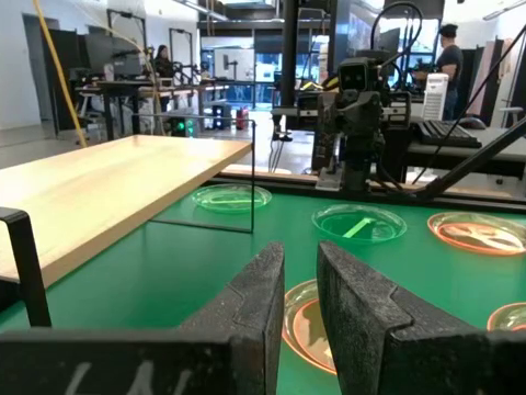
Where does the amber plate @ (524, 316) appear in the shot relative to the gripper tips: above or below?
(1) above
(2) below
2
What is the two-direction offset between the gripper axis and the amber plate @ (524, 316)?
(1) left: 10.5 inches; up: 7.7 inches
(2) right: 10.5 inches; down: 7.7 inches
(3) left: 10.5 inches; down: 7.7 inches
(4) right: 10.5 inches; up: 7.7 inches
2
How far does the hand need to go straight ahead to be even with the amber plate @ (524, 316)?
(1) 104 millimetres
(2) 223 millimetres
2
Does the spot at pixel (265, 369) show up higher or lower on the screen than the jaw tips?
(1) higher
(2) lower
2
